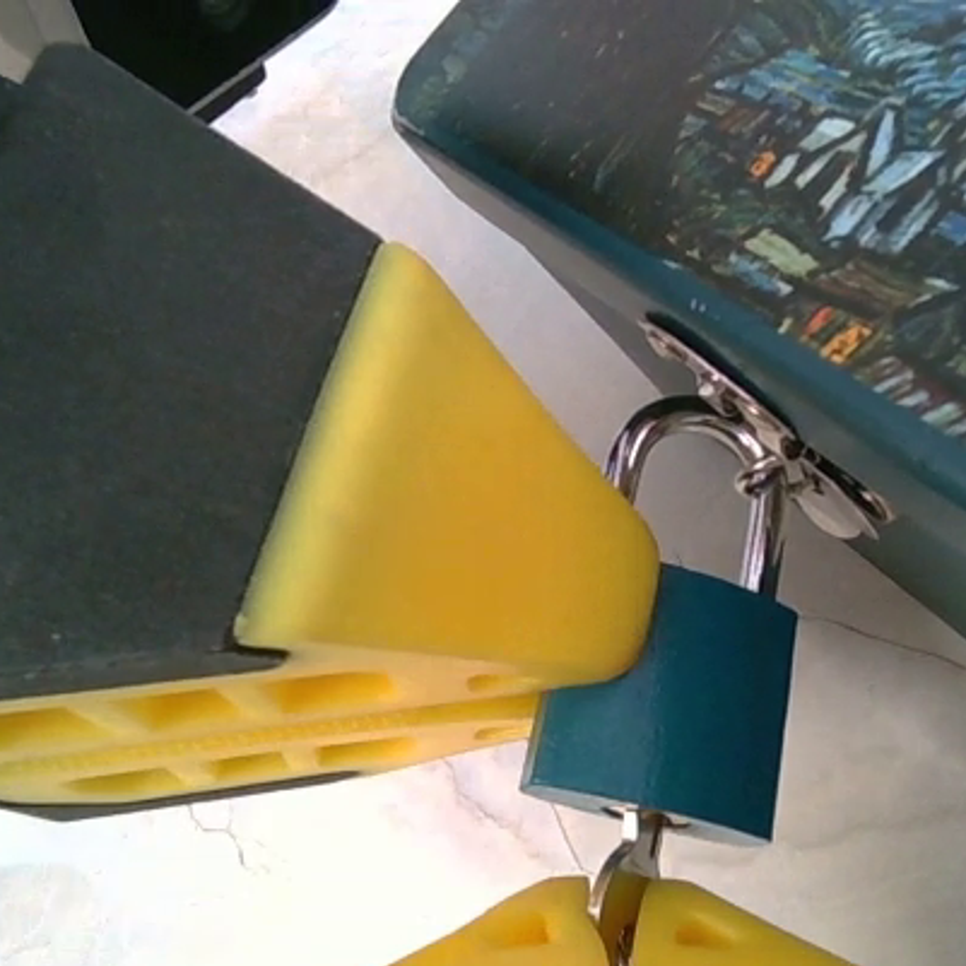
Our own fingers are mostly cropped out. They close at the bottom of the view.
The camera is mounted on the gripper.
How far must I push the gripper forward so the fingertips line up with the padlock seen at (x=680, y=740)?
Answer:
0.5 centimeters
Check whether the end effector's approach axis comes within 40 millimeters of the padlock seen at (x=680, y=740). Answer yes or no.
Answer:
yes
